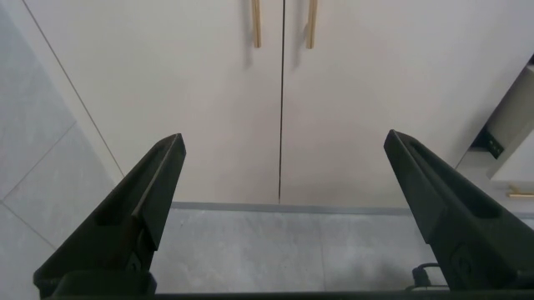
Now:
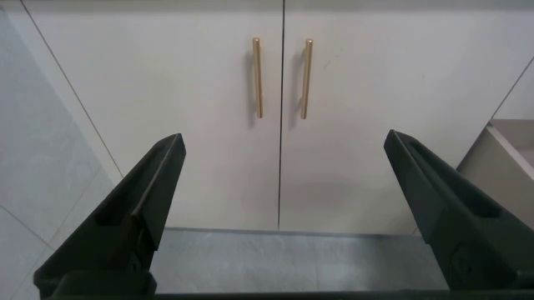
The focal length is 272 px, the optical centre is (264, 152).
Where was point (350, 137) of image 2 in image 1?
[363, 78]
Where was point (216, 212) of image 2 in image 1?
[209, 181]
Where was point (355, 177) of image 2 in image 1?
[367, 134]
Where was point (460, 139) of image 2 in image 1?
[493, 81]
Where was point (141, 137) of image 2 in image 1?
[119, 82]
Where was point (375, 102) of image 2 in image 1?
[396, 29]
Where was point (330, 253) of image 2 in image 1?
[336, 231]
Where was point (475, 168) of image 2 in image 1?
[508, 118]
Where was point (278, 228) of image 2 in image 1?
[279, 202]
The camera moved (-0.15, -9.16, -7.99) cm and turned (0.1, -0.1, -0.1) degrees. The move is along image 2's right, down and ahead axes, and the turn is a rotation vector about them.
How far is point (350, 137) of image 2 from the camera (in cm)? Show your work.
Match in image 1: (363, 78)
Lens distortion: small
Corrected for the turn = (363, 78) rotated by (-0.1, 0.1, 0.1) degrees = (364, 79)
Disparity in y = 79 - 137 = -58 px
Pixels from centre = 79 - 152 = -73 px
Depth = (focal length * move down - pixels from centre * move ahead) / disparity = (272 * (-9.16) - (-73) * (-7.99)) / (-58) = (-2491.52 - 583.27) / (-58) = -3074.79 / (-58) = 53.0 cm
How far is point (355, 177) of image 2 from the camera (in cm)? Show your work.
Match in image 1: (367, 134)
Lens distortion: small
Corrected for the turn = (367, 134) rotated by (-0.1, 0.1, 0.1) degrees = (368, 135)
Disparity in y = 135 - 177 = -42 px
Pixels from centre = 135 - 152 = -17 px
Depth = (focal length * move down - pixels from centre * move ahead) / disparity = (272 * (-9.16) - (-17) * (-7.99)) / (-42) = (-2491.52 - 135.83) / (-42) = -2627.35 / (-42) = 62.6 cm
